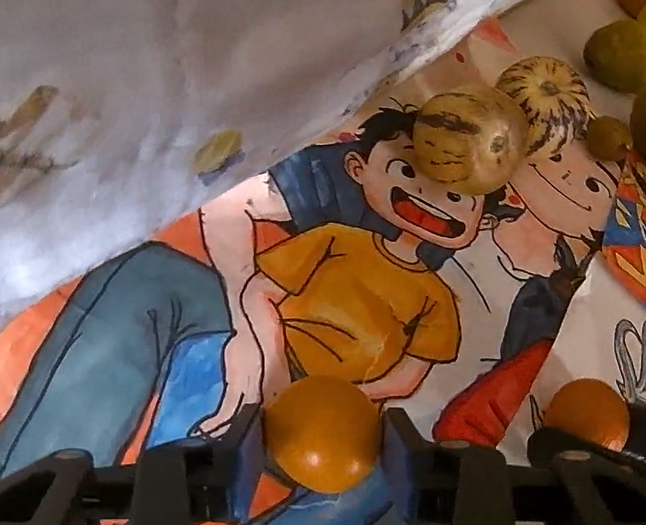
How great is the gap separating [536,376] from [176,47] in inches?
6.78

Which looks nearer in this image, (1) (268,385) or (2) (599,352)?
(1) (268,385)

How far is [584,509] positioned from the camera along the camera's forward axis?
71mm

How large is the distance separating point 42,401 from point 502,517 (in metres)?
0.132

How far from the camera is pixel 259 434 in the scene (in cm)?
13.2

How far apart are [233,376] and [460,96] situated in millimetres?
141

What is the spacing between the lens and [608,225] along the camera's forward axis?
0.840 feet

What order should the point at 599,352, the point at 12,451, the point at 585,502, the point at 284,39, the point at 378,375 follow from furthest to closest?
the point at 599,352 > the point at 378,375 > the point at 12,451 > the point at 284,39 > the point at 585,502

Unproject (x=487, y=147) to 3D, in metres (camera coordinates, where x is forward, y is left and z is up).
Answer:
(0.212, -0.066, 0.047)

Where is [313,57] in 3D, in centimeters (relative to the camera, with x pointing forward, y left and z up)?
(12.7, 0.2, 4.9)

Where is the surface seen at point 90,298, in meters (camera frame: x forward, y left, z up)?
(0.164, 0.074, -0.011)

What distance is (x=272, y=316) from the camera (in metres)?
0.183

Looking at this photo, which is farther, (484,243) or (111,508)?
(484,243)

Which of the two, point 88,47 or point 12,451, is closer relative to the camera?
point 88,47

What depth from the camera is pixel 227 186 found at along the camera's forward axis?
151mm

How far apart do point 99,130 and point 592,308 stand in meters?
0.205

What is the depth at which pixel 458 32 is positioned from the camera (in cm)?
21.1

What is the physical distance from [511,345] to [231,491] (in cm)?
14.2

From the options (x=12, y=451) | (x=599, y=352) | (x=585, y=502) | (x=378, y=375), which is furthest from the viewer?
(x=599, y=352)

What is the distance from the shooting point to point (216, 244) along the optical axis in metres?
0.190

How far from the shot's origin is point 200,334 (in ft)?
0.559

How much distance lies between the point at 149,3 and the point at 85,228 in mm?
51

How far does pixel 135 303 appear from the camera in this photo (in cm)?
16.9
